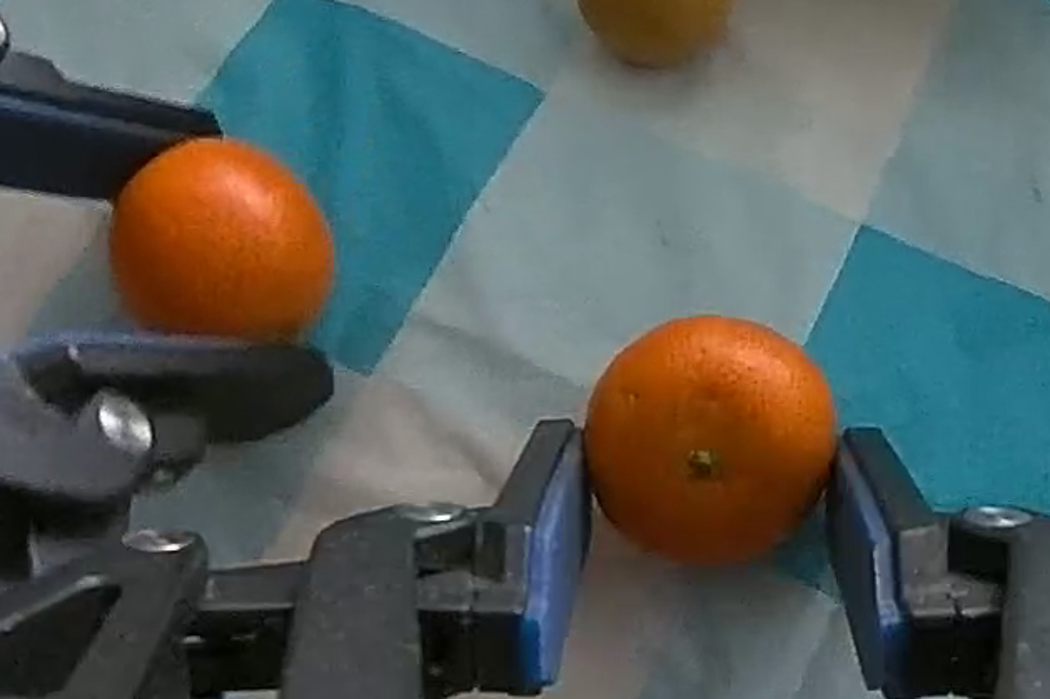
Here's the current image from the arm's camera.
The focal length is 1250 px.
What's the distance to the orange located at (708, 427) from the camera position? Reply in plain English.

From the viewpoint of this photo, the orange located at (708, 427) is 13.2 centimetres away.

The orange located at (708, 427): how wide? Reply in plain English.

A grasp on the orange located at (708, 427) requires a jaw opening of about 2.8 centimetres.

